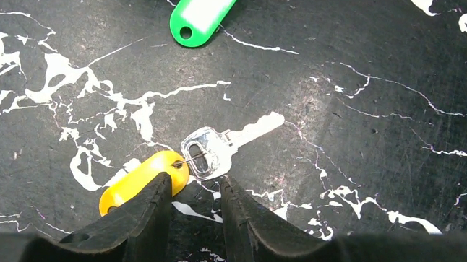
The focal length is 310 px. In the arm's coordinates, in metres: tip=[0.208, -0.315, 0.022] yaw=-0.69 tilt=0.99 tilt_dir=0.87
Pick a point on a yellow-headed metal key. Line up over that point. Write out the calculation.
Yellow-headed metal key: at (162, 162)
Where the gripper would land: (195, 179)
Offset right in the image ≈ -0.016 m
Offset up in the image ≈ 0.008 m
Image right, in the arm's axes = (cos(yaw), sin(yaw)) = (cos(-0.69), sin(-0.69)) = (0.771, -0.637)
Image up, in the arm's axes = (-sin(yaw), cos(yaw)) = (0.637, 0.771)
Move = offset right · image right + offset up · image up = -0.016 · (0.771, -0.637) + 0.008 · (0.637, 0.771) = (-0.007, 0.016) m
Goal = tip + move = (0.208, -0.315) + (-0.007, 0.016) = (0.201, -0.299) m
Distance to move = √((-0.007)² + 0.016²) = 0.017 m
Lined up already (within 0.02 m)? 0.017 < 0.02, so yes
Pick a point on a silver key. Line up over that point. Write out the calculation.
Silver key: at (217, 144)
Where the gripper would land: (195, 179)
Offset right in the image ≈ 0.012 m
Offset up in the image ≈ 0.017 m
Image right, in the arm's axes = (cos(yaw), sin(yaw)) = (cos(-0.69), sin(-0.69)) = (0.771, -0.637)
Image up, in the arm's axes = (-sin(yaw), cos(yaw)) = (0.637, 0.771)
Move = offset right · image right + offset up · image up = 0.012 · (0.771, -0.637) + 0.017 · (0.637, 0.771) = (0.020, 0.005) m
Goal = tip + move = (0.208, -0.315) + (0.020, 0.005) = (0.228, -0.310) m
Distance to move = √(0.020² + 0.005²) = 0.021 m
Lined up already (within 0.02 m)? 0.021 ≥ 0.02, so no
